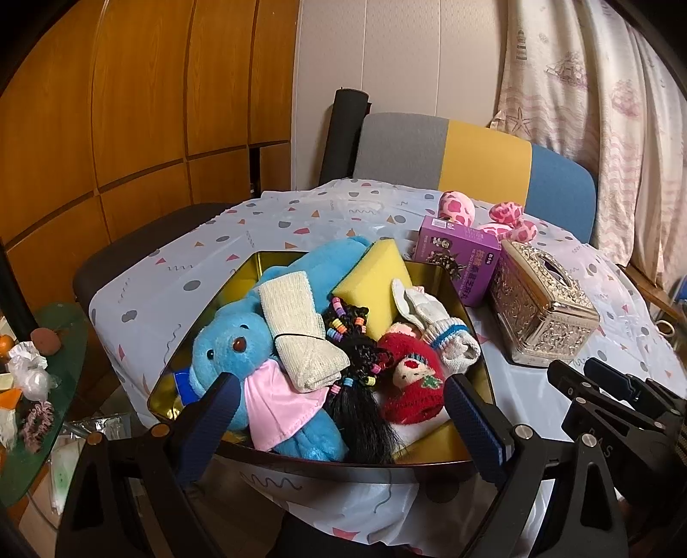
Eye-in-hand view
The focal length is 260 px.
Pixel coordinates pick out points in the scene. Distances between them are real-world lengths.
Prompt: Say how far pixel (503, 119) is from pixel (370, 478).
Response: 1.429 m

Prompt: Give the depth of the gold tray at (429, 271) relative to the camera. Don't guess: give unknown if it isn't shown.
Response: 0.360 m

